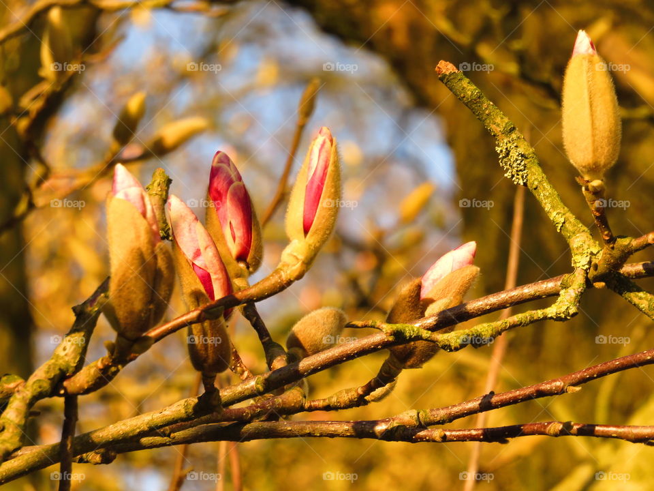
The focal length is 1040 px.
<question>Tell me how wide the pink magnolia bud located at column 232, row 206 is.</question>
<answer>12mm.</answer>
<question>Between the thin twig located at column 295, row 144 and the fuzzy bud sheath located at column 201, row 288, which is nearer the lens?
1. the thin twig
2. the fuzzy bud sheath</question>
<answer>2</answer>
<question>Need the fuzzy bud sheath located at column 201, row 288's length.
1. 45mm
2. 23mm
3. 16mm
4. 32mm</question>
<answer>1</answer>
